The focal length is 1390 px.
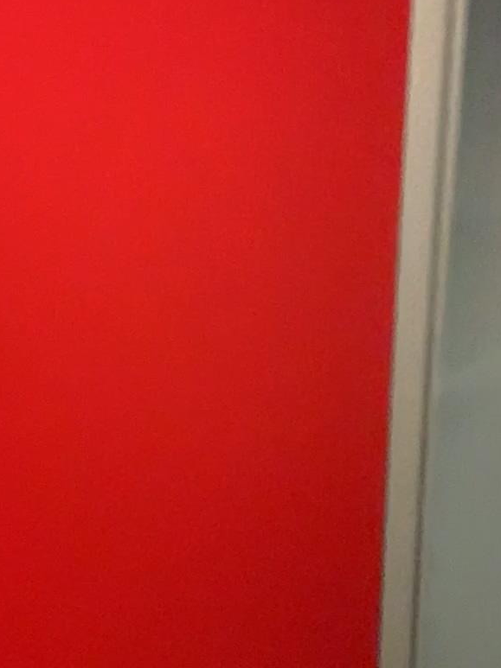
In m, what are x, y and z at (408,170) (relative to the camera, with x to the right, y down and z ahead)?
(0.15, -0.16, 1.35)

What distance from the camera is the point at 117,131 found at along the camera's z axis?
3.58 ft

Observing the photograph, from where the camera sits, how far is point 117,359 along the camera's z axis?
3.75ft

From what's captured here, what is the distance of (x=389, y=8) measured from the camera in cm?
127

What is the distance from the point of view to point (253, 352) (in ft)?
4.11

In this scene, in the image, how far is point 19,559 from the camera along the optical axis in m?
1.12

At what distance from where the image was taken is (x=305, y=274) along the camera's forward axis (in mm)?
1280

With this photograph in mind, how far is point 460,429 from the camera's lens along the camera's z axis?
2.11 meters

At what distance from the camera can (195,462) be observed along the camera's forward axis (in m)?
1.23

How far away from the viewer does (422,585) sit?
2185mm
